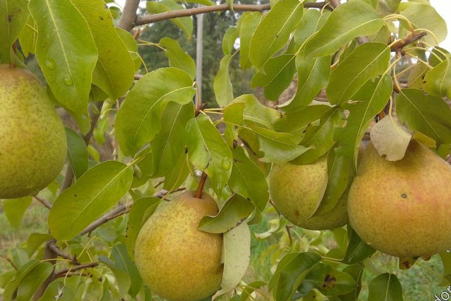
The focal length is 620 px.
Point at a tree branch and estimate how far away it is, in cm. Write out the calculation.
Location: (215, 9)
Endpoints: (135, 21), (325, 2)
Apparent size = √((325 - 135)² + (21 - 2)²) = 191 px
True size ≈ 16.8 cm
Distance from the camera = focal length × true size / apparent size = 620 × 16.8 / 191 = 54.5 cm
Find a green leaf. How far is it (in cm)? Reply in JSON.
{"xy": [63, 46], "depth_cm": 36.4}
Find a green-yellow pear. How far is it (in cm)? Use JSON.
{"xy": [5, 135], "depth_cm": 38.3}
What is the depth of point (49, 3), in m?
0.36
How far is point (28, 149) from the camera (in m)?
0.39
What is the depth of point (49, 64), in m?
0.36
